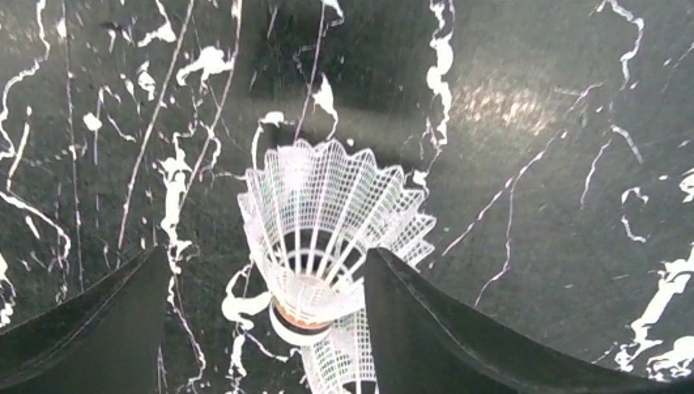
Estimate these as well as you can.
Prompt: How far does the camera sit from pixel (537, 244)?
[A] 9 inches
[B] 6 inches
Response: [A] 9 inches

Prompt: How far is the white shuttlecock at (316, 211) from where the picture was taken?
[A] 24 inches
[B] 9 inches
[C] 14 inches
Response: [B] 9 inches

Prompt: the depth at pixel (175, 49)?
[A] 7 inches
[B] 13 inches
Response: [A] 7 inches

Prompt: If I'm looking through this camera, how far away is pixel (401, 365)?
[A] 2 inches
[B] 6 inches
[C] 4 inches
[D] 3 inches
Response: [C] 4 inches

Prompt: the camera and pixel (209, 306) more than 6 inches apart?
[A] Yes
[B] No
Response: [A] Yes

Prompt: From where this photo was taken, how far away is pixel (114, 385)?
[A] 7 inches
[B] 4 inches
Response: [B] 4 inches

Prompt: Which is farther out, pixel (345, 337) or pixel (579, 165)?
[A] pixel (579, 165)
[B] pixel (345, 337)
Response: [B] pixel (345, 337)

